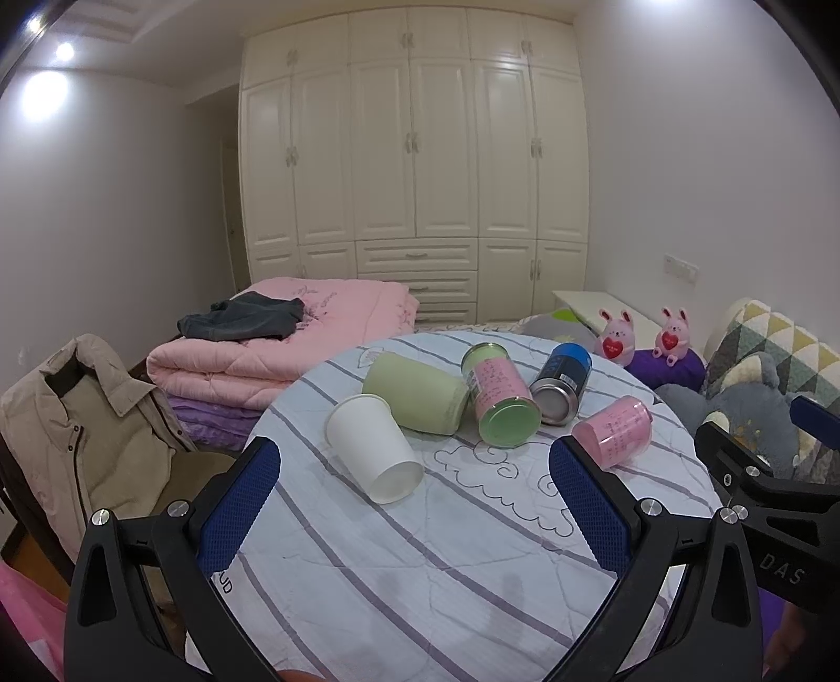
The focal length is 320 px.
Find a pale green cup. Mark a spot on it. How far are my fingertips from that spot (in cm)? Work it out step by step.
Where the fingertips would meet: at (412, 429), depth ≈ 13.1 cm
Pale green cup: at (418, 392), depth ≈ 33.5 cm
Ahead = object depth - fingertip depth = 33.5 - 13.1 = 20.4 cm
Right of the fingertips ≈ 0.6 cm
Down from the fingertips ≈ 1.5 cm
Total distance = √(ahead² + right² + down²) = √(20.4² + 0.6² + 1.5²) = 20.5 cm
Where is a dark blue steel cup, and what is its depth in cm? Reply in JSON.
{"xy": [560, 384], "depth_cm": 32.9}
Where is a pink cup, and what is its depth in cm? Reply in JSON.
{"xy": [613, 432], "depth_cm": 25.3}
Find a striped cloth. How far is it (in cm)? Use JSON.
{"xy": [420, 551], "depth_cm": 21.4}
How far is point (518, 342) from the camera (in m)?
0.556
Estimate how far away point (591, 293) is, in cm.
174.0
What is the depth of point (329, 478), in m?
0.289
